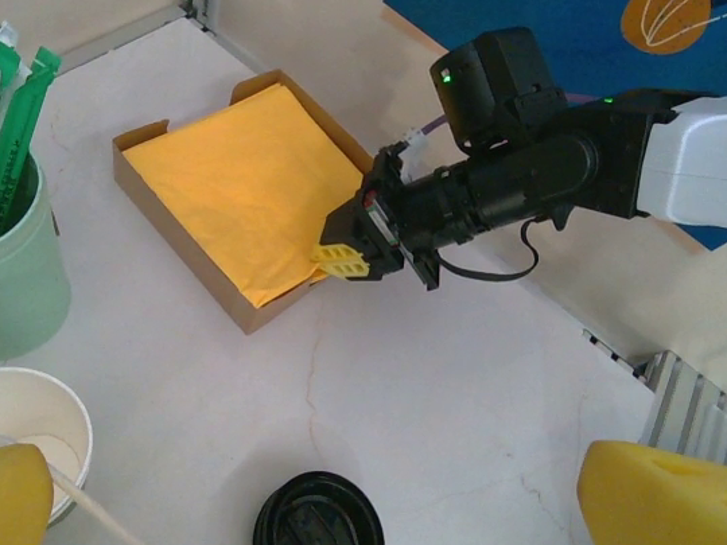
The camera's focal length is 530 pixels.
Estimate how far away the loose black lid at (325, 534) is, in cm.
37.9
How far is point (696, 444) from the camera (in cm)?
54.9
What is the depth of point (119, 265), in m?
0.47
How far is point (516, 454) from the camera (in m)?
0.49
